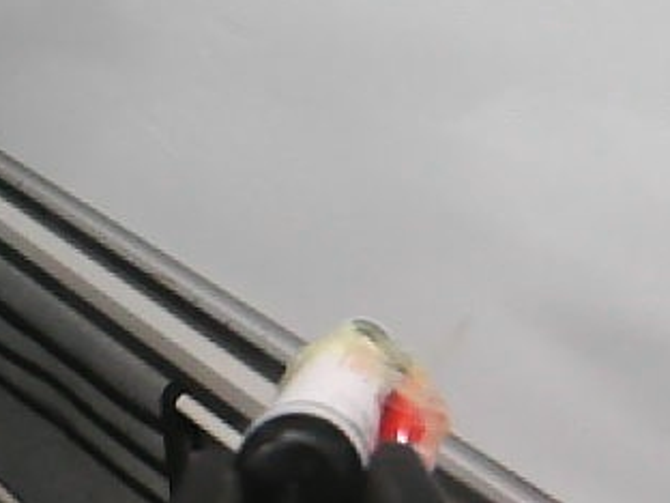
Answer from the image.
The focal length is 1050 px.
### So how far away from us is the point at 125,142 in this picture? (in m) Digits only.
0.514

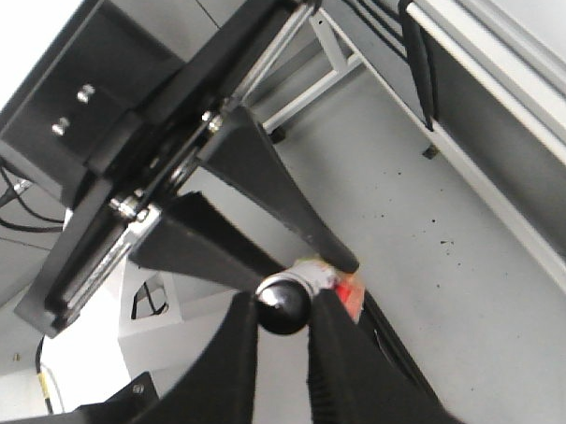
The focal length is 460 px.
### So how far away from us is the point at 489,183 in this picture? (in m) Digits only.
0.637

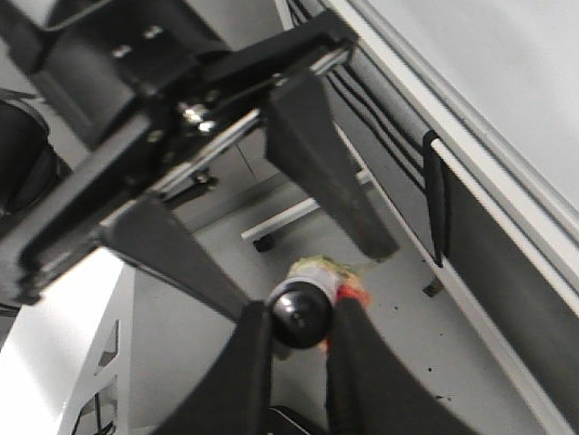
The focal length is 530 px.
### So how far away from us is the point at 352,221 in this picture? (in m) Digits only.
0.193

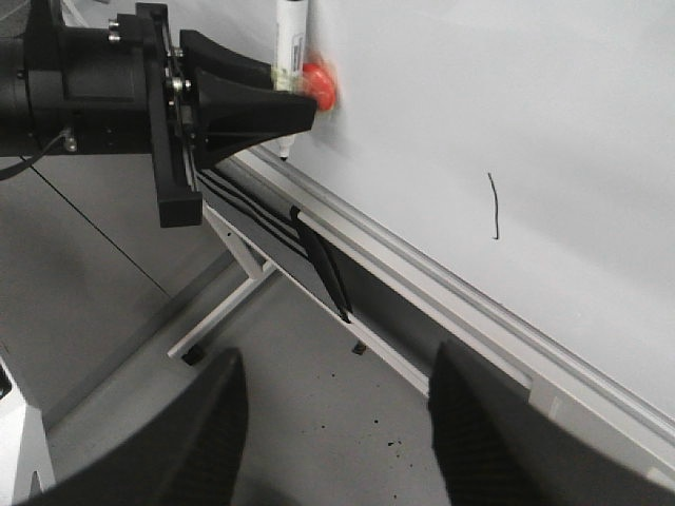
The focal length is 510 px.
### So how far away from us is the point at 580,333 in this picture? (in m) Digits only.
0.289

